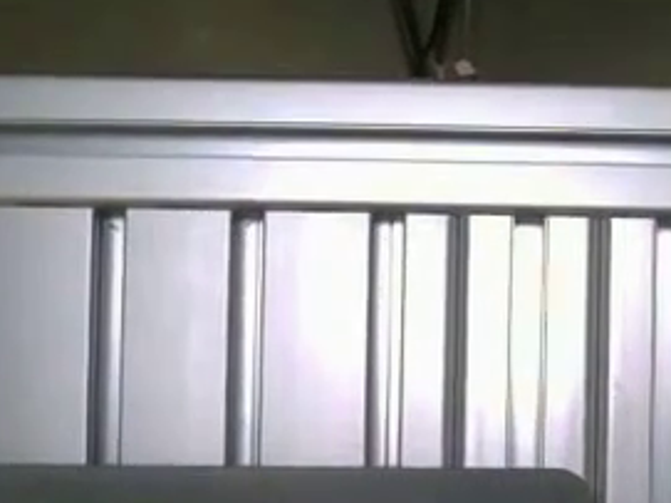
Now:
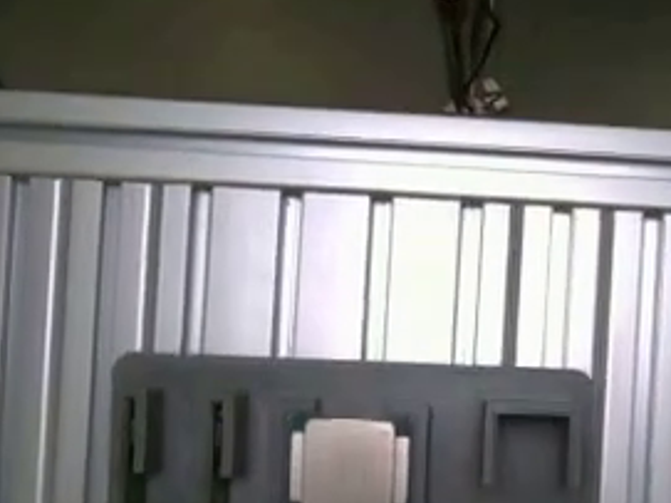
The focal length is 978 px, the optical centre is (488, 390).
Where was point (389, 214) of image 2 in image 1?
[261, 236]
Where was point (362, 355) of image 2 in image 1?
[228, 455]
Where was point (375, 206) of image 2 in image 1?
[239, 226]
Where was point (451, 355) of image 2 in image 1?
[366, 448]
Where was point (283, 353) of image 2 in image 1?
[107, 456]
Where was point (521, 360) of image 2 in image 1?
[473, 453]
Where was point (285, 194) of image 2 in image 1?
[101, 213]
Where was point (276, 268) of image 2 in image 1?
[89, 327]
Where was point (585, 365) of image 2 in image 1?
[574, 457]
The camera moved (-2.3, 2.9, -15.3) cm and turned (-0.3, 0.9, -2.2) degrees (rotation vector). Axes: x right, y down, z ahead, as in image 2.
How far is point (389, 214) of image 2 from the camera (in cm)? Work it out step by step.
Match in image 1: (261, 236)
Lens distortion: small
With the camera's turn undone = (261, 236) rotated by (0.3, -0.9, 2.2) degrees = (251, 221)
Parallax in x = 251 − 389 = -138 px
Pixels from centre = 251 − 488 = -237 px
Depth = (focal length × move right − pixels from centre × move ahead) / parallax = (978 × (-2.3) − (-237) × (-15.3)) / (-138) = (-2249.4 − 3626.1) / (-138) = -5875.5 / (-138) = 42.6 cm
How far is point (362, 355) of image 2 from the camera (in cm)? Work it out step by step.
Match in image 1: (228, 455)
Lens distortion: small
With the camera's turn undone = (228, 455) rotated by (0.3, -0.9, 2.2) degrees = (209, 440)
Parallax in x = 209 − 362 = -153 px
Pixels from centre = 209 − 488 = -279 px
Depth = (focal length × move right − pixels from centre × move ahead) / parallax = (978 × (-2.3) − (-279) × (-15.3)) / (-153) = (-2249.4 − 4268.7) / (-153) = -6518.1 / (-153) = 42.6 cm
